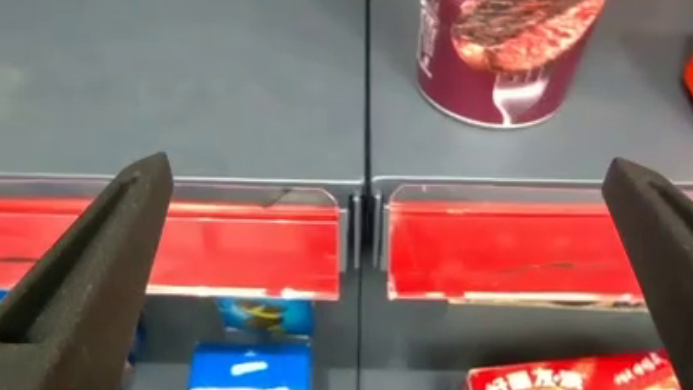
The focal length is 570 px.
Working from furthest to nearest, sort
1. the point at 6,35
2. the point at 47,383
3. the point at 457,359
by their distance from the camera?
the point at 457,359, the point at 6,35, the point at 47,383

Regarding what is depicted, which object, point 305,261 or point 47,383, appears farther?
point 305,261

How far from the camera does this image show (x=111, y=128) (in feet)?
0.736

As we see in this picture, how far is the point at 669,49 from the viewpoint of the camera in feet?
0.800

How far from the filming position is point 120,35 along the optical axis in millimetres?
261

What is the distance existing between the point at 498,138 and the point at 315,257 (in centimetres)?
8.2

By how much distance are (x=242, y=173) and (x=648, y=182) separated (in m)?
0.138

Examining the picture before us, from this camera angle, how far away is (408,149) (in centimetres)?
21.2

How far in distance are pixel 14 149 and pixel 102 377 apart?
167 millimetres

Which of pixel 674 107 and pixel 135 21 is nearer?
pixel 674 107

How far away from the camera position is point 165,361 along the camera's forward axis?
22.39 inches

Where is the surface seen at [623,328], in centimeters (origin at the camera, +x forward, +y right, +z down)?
(57.2, 28.1, 13.7)

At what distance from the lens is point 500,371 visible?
456 millimetres

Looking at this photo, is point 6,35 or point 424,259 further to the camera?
point 6,35

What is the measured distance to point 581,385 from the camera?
1.455ft

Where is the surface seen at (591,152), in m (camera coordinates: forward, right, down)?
(0.210, 0.091, -0.016)

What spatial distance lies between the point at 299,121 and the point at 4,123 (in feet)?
0.395

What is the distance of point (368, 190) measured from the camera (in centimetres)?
20.4

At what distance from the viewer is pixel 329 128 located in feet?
0.723

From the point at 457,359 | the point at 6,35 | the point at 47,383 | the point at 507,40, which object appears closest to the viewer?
the point at 47,383

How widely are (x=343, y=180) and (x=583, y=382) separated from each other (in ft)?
1.123

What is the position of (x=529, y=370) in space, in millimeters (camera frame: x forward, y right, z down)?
(454, 147, 141)

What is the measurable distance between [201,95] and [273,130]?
0.038m
